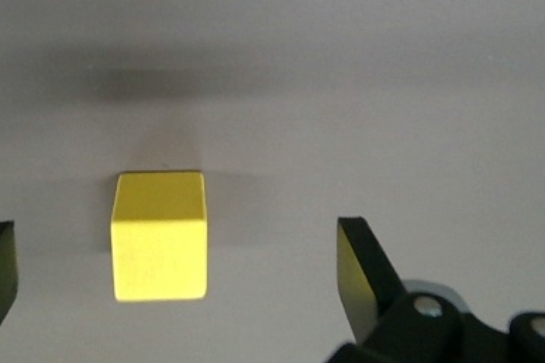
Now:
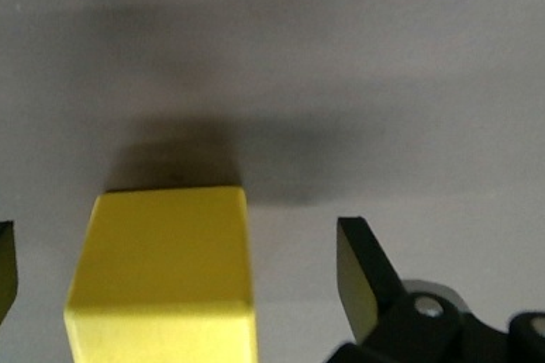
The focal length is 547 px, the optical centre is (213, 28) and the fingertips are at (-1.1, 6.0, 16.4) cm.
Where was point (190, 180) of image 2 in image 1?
[174, 167]
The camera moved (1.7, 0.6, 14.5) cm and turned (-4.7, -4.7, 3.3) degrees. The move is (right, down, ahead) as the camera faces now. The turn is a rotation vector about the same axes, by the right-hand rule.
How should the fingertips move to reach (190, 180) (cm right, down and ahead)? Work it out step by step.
Match in image 1: (174, 167)
Lens distortion: small
With the camera's turn undone = (174, 167) rotated by (4.7, 4.7, -3.3) degrees = (226, 121)
Parallax in y = 121 − 180 = -59 px
Pixels from centre = 121 − 28 = 93 px
Depth = (focal length × move down − pixels from centre × move ahead) ÷ parallax = (547 × 0.6 − 93 × 14.5) ÷ (-59) = (328.2 − 1348.5) ÷ (-59) = -1020.3 ÷ (-59) = 17.3 cm
Right of the camera = (x − centre x) × depth ÷ focal length = (190 − 213) × 17.3 ÷ 547 = -0.7 cm
Down from the camera = (y − centre y) × depth ÷ focal length = (180 − 28) × 17.3 ÷ 547 = 4.8 cm
From the fingertips = (right, down, depth) − fingertips = (-0.7, 4.8, 17.3) − (-1.1, 6.0, 16.4) = (0.4, -1.2, 0.9) cm
Between the fingers? maybe
